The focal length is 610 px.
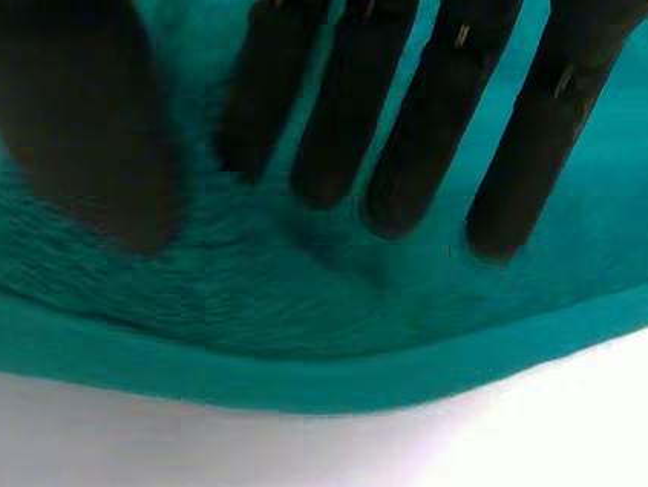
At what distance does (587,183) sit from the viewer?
0.243 metres

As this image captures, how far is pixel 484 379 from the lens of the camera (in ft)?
0.717

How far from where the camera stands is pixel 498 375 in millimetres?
222

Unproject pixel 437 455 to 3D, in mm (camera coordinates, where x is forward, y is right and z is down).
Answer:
(204, 38, 72)

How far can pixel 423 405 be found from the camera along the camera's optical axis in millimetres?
206

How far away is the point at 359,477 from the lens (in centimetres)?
19.1

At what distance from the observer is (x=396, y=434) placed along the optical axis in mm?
199

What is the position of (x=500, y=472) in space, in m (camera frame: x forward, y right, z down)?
(0.214, 0.062, 0.081)

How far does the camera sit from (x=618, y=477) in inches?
9.47

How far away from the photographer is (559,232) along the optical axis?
0.247 metres

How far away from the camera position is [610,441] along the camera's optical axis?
0.243m
